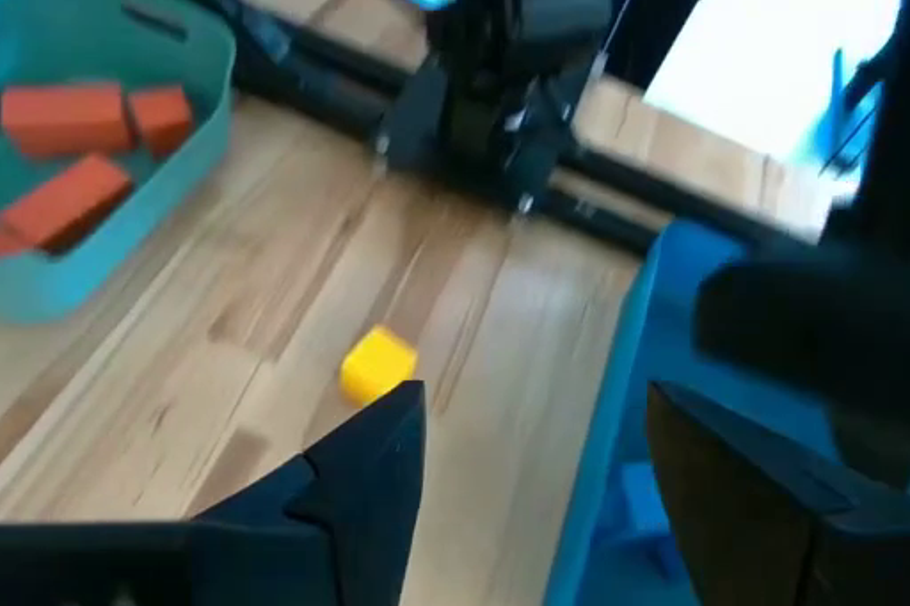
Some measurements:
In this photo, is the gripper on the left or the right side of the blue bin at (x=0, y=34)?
right
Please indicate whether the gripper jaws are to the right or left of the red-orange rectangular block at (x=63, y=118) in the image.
right
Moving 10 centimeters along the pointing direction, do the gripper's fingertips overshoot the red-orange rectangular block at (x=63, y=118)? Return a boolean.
false
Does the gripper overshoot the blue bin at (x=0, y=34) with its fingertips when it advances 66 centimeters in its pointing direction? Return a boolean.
true
